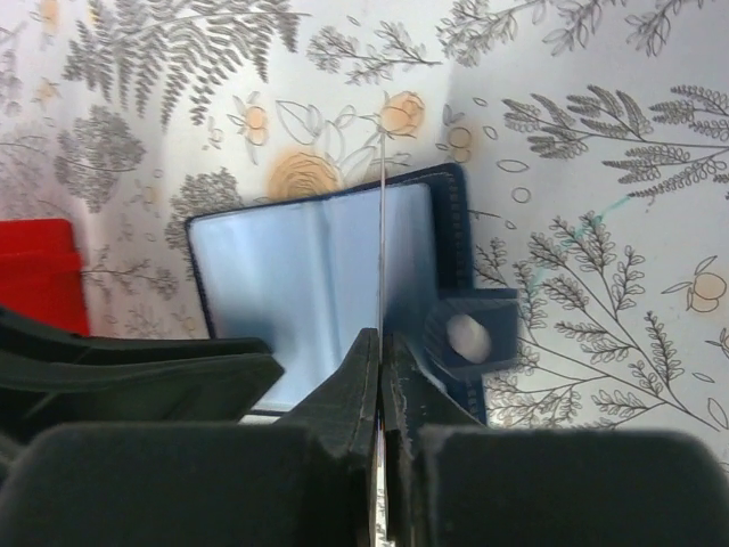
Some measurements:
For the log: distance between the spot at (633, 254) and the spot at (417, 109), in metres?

0.097

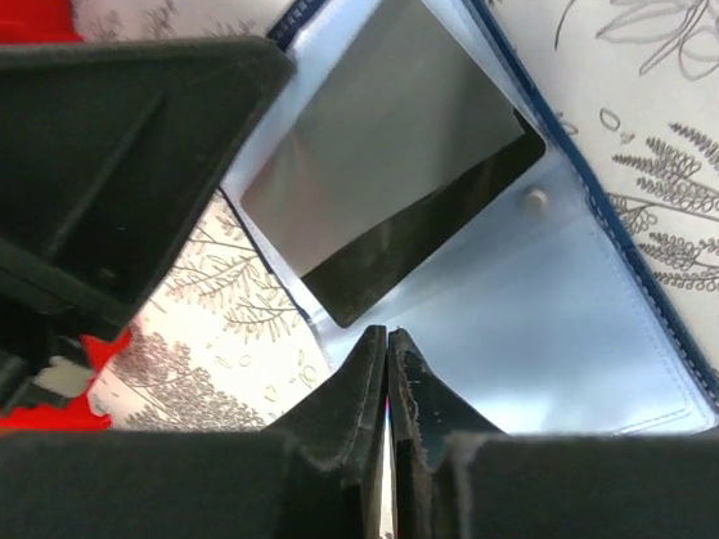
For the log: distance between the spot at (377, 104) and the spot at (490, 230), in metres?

0.046

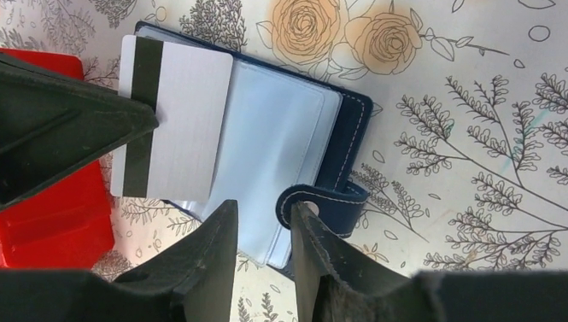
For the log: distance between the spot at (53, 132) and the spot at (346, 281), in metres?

0.156

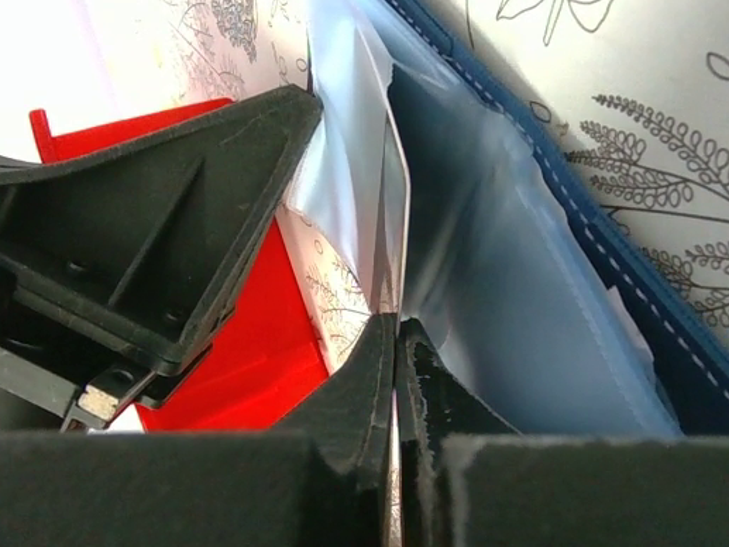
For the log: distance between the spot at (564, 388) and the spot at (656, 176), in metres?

0.046

